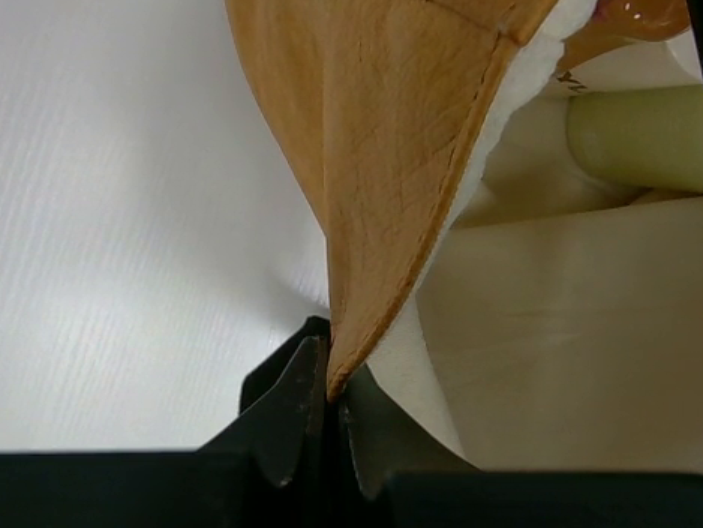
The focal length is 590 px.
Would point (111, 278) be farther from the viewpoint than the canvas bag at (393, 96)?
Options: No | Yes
Yes
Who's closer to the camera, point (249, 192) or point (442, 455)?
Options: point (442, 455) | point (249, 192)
point (442, 455)
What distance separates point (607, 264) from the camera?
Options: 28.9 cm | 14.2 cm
28.9 cm
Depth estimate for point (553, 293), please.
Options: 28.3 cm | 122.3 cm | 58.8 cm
28.3 cm
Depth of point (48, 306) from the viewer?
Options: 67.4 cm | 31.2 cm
31.2 cm
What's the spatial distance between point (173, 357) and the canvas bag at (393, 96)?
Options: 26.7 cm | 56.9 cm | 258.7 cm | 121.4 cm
26.7 cm
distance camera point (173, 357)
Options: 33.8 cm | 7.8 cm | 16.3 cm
33.8 cm
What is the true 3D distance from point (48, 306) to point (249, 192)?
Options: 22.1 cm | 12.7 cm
12.7 cm
